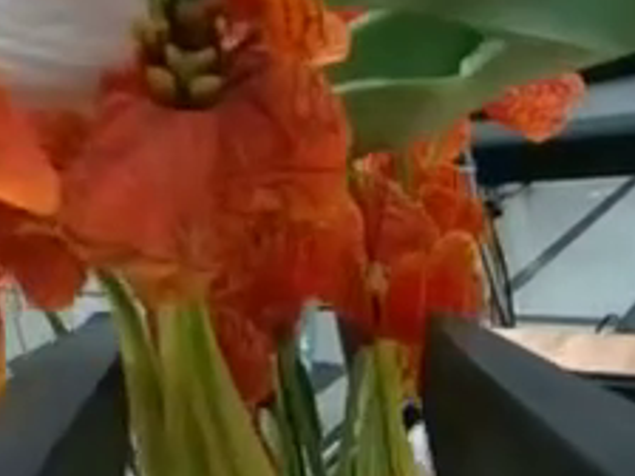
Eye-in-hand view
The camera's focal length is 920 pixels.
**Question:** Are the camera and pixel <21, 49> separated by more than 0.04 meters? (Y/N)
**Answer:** Y

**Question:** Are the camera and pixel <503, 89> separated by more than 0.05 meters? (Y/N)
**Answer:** Y

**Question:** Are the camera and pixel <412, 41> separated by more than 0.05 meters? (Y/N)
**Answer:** Y

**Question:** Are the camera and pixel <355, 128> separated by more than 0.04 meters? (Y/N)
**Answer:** Y

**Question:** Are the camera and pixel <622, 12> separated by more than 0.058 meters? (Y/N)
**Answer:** Y

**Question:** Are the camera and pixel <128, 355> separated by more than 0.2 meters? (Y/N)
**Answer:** N

